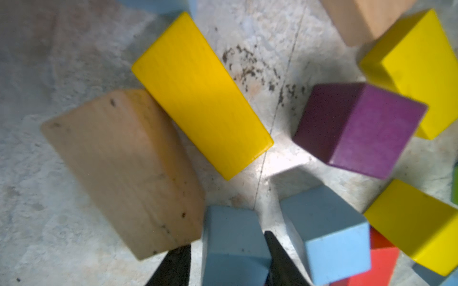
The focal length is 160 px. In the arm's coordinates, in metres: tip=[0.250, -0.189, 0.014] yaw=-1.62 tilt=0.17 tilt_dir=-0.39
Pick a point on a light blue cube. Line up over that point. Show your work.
Light blue cube: at (233, 230)
Where the gripper would land: (226, 236)
Gap right in the image ≈ 0.002 m
Gap up in the image ≈ 0.013 m
Image right, in the arm's axes = (cos(yaw), sin(yaw)) = (cos(-1.62), sin(-1.62)) = (-0.049, -0.999)
Image up, in the arm's axes = (-sin(yaw), cos(yaw)) = (0.999, -0.049)
Move = gap right * image right + gap up * image up = 0.002 * (-0.049, -0.999) + 0.013 * (0.999, -0.049) = (0.013, -0.003) m
Goal = tip + move = (0.250, -0.189) + (0.013, -0.003) = (0.263, -0.192) m
Distance to move = sqrt(0.013^2 + (-0.003)^2) = 0.013 m
Lined up to begin with (within 0.02 m)? 0.013 < 0.02, so yes
